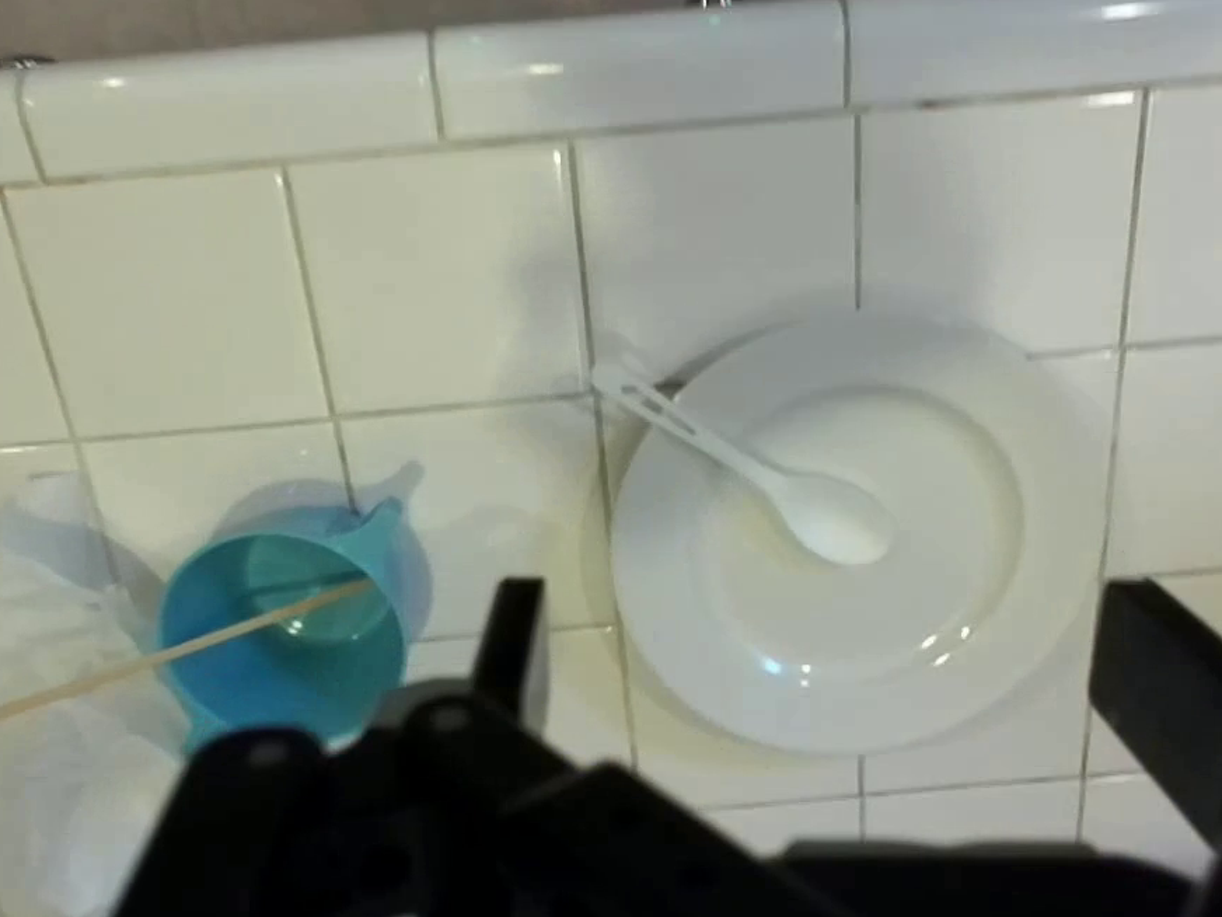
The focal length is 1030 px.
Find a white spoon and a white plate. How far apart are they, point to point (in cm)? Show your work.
White spoon: at (835, 516), depth ~ 43.9 cm
White plate: at (1058, 511), depth ~ 44.2 cm
Gap in the image plane ~ 9.6 cm
Depth gap = 44.2 - 43.9 = 0.3 cm
Distance = sqrt(gap in the image plane**2 + depth gap**2) = sqrt(9.6**2 + 0.3**2) = 9.6 cm
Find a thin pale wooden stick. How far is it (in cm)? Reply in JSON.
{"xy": [154, 661], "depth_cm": 39.7}
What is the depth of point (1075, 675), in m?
0.49
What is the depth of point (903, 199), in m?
0.41
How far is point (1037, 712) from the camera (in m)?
0.50
